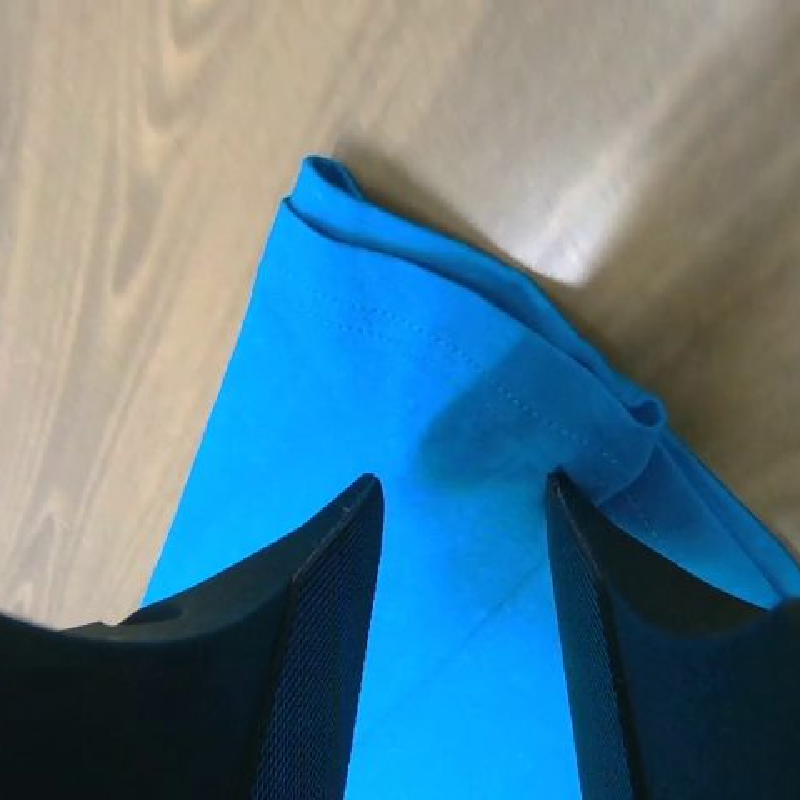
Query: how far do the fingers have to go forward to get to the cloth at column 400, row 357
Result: 22 mm
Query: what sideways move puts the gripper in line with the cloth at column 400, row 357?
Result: left by 13 mm
